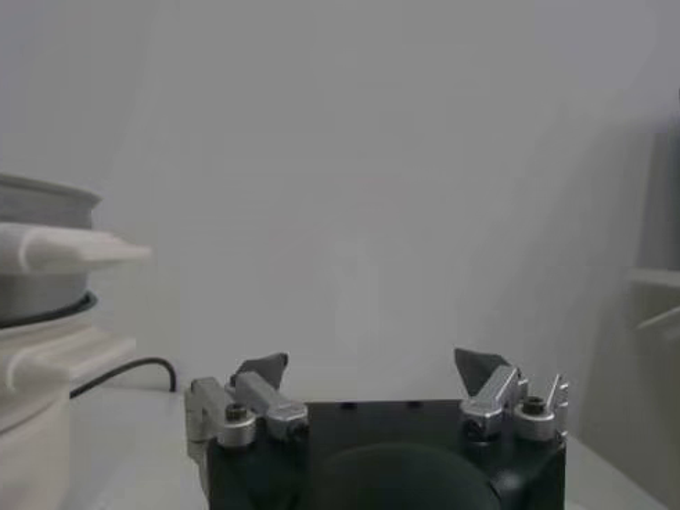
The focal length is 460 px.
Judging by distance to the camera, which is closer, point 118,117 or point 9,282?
point 9,282

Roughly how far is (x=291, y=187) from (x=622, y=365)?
509mm

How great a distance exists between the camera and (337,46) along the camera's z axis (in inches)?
22.98

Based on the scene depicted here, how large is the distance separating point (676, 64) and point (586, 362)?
43.1cm

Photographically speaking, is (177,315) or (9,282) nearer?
(9,282)

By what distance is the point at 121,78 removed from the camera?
0.57 metres

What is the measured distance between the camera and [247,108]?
0.58m

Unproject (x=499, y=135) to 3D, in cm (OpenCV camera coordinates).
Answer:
(21.2, -15.8, 59.7)

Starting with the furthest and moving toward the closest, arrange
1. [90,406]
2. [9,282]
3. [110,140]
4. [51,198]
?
[110,140]
[90,406]
[51,198]
[9,282]

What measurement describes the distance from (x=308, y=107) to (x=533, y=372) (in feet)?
1.50

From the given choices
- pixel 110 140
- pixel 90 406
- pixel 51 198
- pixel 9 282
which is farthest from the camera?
pixel 110 140

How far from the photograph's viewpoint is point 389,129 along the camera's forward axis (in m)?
0.59

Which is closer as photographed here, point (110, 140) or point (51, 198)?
point (51, 198)

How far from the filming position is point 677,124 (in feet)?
2.01

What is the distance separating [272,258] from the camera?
58.3 centimetres

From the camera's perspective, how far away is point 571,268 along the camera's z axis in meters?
0.60

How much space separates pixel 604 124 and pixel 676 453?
18.47 inches

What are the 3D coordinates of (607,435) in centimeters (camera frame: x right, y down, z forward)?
(36.9, 24.9, 60.3)

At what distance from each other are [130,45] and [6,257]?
455 millimetres

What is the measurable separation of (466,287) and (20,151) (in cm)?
58.0

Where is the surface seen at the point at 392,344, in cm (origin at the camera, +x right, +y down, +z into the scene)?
(6.9, 11.6, 58.9)

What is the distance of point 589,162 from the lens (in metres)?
0.60

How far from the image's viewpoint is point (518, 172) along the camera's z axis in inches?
23.56
